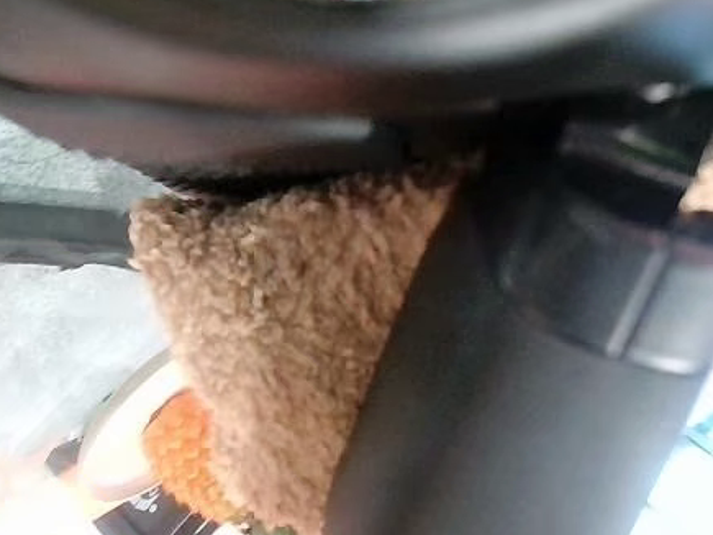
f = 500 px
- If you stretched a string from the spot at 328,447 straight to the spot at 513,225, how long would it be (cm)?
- About 5.2 cm, straight-line.
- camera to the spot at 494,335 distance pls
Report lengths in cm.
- I'd estimate 6.6 cm.
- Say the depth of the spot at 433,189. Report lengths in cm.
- It's about 7.4 cm away.
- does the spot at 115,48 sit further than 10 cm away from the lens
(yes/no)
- no
